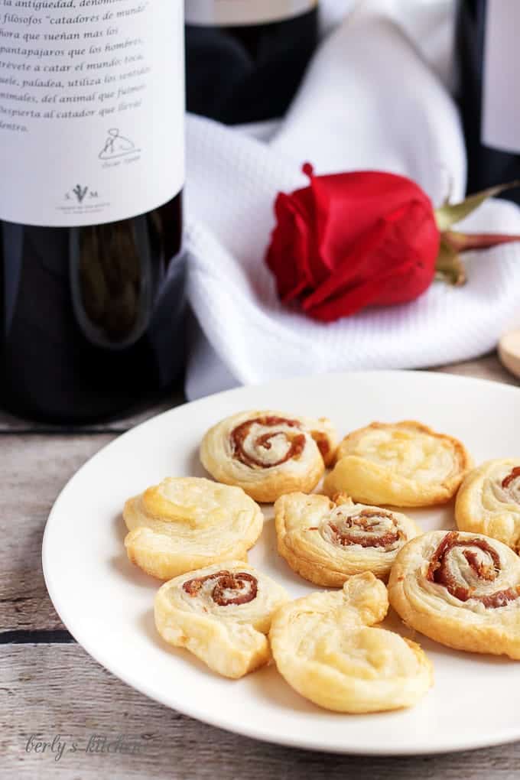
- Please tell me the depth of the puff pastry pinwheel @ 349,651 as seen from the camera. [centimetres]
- 61.0 centimetres
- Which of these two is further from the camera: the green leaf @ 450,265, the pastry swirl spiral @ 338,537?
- The green leaf
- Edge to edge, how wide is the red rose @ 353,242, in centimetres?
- 6.1 centimetres
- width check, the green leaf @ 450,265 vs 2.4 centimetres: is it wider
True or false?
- False
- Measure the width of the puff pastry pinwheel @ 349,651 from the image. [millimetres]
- 56 millimetres
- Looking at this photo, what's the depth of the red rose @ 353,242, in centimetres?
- 83.1 centimetres
